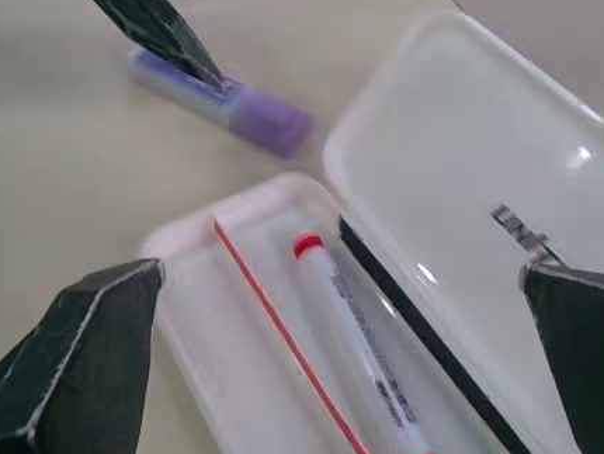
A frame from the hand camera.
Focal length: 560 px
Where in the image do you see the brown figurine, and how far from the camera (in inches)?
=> I can't spot any brown figurine.
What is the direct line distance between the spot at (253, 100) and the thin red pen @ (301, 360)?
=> My estimate is 5.2 in.
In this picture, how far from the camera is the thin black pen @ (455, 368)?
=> The depth is 8.5 in.
